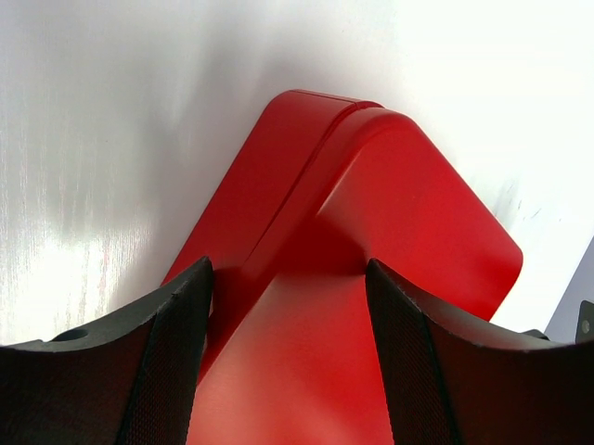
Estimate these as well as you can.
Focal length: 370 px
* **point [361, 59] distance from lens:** 20 cm
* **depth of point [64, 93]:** 13 cm
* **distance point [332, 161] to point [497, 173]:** 24 cm
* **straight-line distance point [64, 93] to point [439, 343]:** 15 cm
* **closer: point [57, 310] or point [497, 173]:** point [57, 310]
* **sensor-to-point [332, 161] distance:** 12 cm
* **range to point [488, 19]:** 24 cm
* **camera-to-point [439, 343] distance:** 8 cm
